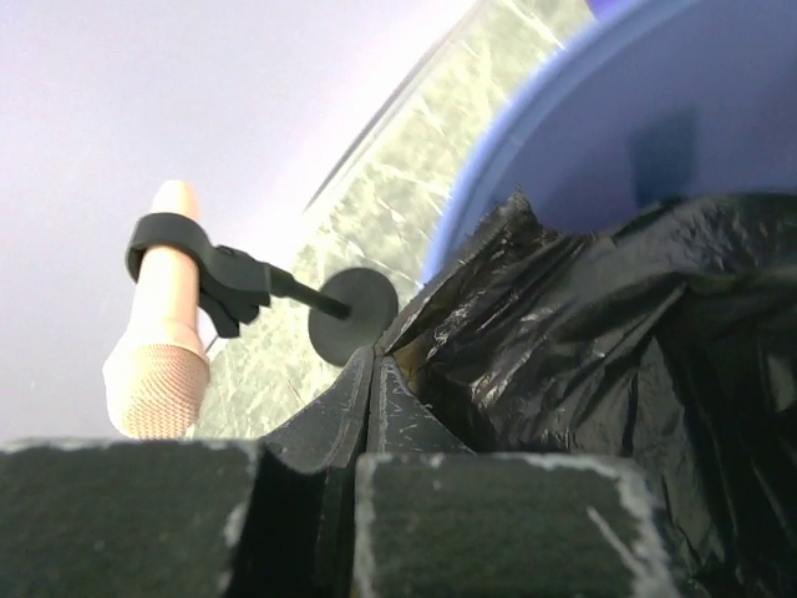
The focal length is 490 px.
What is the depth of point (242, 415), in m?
0.574
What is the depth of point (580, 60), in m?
0.169
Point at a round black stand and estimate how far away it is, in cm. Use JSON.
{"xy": [364, 289], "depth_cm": 52.1}
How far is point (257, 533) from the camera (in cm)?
3.8
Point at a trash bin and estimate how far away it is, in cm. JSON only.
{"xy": [668, 102], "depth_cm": 19.5}
